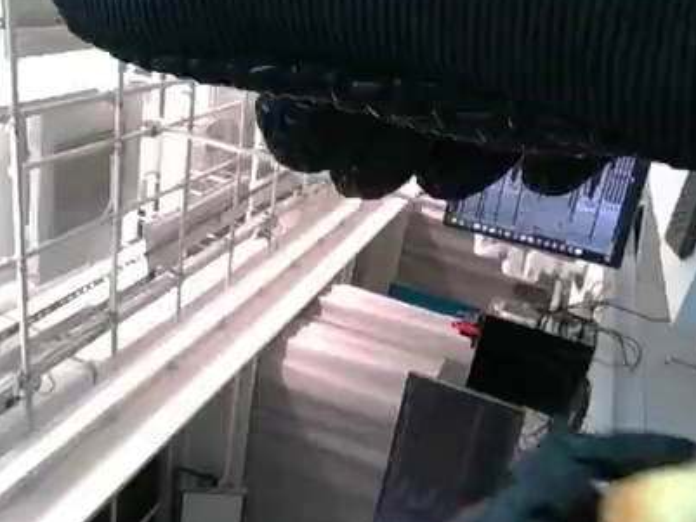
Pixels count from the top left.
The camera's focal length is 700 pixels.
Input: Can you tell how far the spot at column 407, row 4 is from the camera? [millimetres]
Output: About 65 mm
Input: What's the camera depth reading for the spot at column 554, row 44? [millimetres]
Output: About 62 mm
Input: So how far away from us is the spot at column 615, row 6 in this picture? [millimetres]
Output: About 60 mm
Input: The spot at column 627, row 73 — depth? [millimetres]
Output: About 61 mm
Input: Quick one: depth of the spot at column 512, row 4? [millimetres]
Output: About 62 mm
